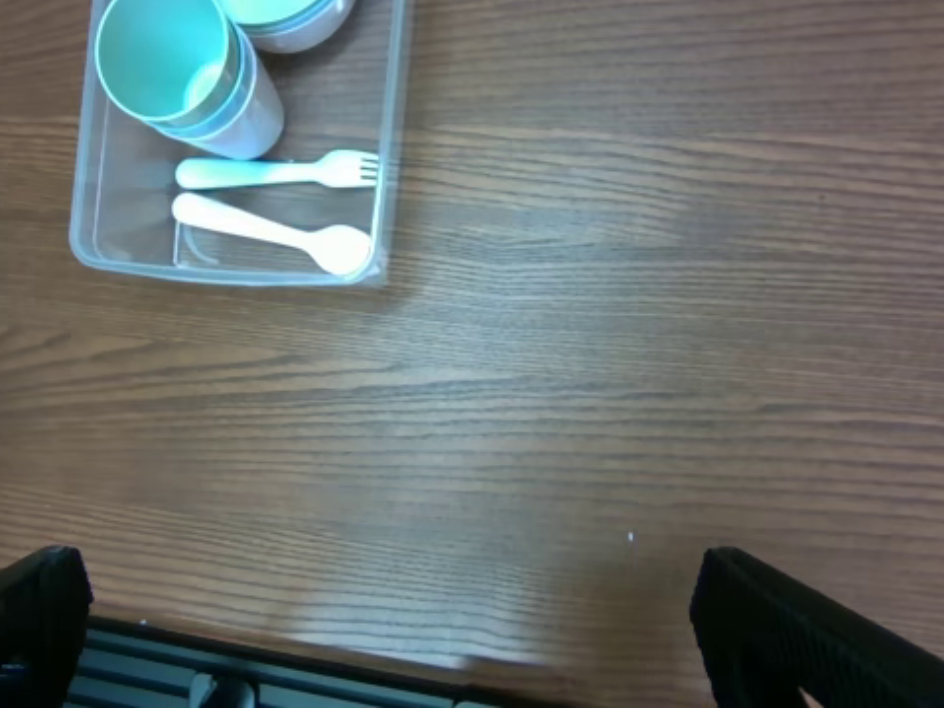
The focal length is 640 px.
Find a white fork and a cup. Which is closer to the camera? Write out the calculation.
White fork: at (349, 168), depth ≈ 42.4 cm
Cup: at (182, 75), depth ≈ 38.6 cm
Depths: 38.6 < 42.4
Answer: cup
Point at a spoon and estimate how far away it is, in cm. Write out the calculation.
Pixel: (336, 245)
Endpoints: (171, 208), (368, 257)
Span in the image = √((368 − 171)² + (257 − 208)²) = 203 px
True span ≈ 14.6 cm
Distance from the camera = focal length × true span / span in the image = 640 × 14.6 / 203 = 46.0 cm
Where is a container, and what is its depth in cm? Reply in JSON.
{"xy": [339, 85], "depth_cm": 44.6}
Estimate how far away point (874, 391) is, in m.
0.376
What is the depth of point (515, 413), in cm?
41.5
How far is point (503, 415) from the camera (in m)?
0.416
